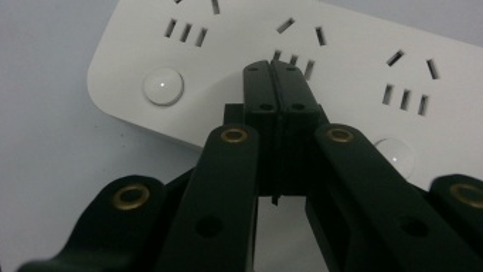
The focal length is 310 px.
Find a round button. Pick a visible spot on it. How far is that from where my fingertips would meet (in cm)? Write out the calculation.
Where the fingertips would meet: at (261, 88), depth ≈ 10.8 cm
Round button: at (163, 85), depth ≈ 11.3 cm
Ahead = object depth − fingertip depth = 11.3 − 10.8 = 0.5 cm
Right of the fingertips ≈ -3.6 cm
Down from the fingertips ≈ -0.1 cm
Straight-line distance = √(ahead² + right² + down²) = √(0.5² + (-3.6)² + (-0.1)²) = 3.6 cm
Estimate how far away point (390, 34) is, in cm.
11.7
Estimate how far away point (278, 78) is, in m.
0.094
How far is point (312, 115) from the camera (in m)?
0.081
